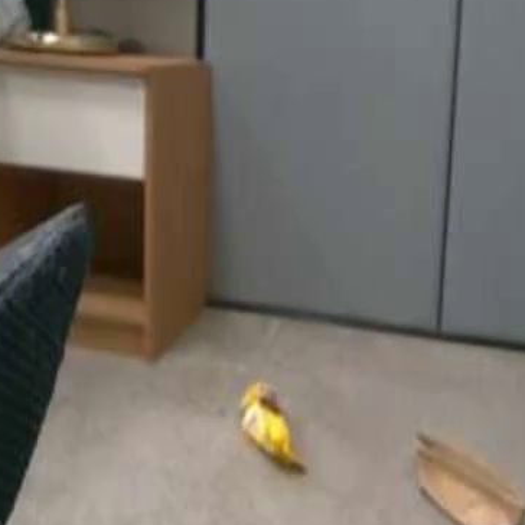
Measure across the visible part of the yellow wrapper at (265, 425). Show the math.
Real size: about 12.8 cm
Endpoints: (247, 389), (287, 469)
Size in the image = sqrt((287 - 247)^2 + (469 - 389)^2) = 89 px
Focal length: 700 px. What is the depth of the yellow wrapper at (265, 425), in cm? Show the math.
Distance = focal length * real size / size in the image = 700 * 12.8 / 89 = 100.7 cm
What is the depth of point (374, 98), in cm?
144.1
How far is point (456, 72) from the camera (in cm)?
140.3
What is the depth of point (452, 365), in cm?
135.7
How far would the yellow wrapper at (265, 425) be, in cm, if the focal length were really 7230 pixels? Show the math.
Distance = focal length * real size / size in the image = 7230 * 12.8 / 89 = 1039.8 cm
